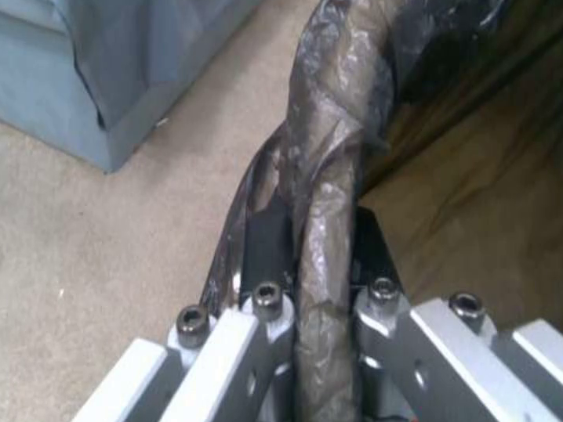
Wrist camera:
Prompt: is the camera less than 100 cm away from the surface at column 199, row 164
Response: yes

Prompt: depth from camera for the dark liner bag at column 334, row 140
Response: roughly 10.9 cm

Prompt: Which sits in front relative to the camera, the surface at column 453, row 383 or the surface at column 0, row 14?
Response: the surface at column 453, row 383

Prompt: Checking: how far is the surface at column 59, row 17 from my camera right now?
Response: roughly 34.9 cm

